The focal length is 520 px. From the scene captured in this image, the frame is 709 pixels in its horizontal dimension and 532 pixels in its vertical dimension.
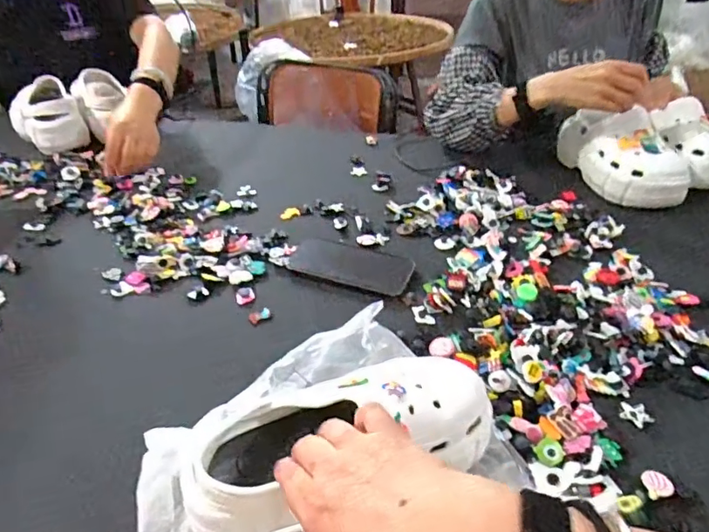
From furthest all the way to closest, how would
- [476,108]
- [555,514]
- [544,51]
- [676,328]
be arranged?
[544,51]
[476,108]
[676,328]
[555,514]

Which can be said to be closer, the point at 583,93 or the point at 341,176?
the point at 583,93

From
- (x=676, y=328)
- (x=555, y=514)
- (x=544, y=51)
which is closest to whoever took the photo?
(x=555, y=514)

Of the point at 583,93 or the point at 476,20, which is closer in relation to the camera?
the point at 583,93

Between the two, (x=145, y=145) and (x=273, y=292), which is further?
(x=145, y=145)

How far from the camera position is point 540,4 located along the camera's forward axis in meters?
0.981

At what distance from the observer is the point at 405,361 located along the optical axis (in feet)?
1.499

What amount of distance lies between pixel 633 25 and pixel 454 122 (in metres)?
0.428

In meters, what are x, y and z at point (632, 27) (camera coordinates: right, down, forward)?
(0.542, -0.465, 1.015)

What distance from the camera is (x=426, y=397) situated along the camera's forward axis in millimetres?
408

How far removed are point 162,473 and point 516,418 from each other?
0.316 metres

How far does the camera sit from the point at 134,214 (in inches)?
31.31

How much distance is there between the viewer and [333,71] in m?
2.477

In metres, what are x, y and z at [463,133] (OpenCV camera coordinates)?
(0.193, -0.235, 0.920)

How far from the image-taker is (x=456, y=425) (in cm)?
41.1

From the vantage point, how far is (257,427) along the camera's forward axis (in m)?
0.399

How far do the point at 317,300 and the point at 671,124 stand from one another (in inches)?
26.97

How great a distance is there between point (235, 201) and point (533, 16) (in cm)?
65.8

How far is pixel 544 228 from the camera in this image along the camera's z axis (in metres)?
0.768

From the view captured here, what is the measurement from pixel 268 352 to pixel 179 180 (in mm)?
456

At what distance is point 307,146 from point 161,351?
1.958 ft

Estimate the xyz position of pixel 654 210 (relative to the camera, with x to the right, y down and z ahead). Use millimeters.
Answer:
(495, -91, 859)

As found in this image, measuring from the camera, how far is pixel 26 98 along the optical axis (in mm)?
997
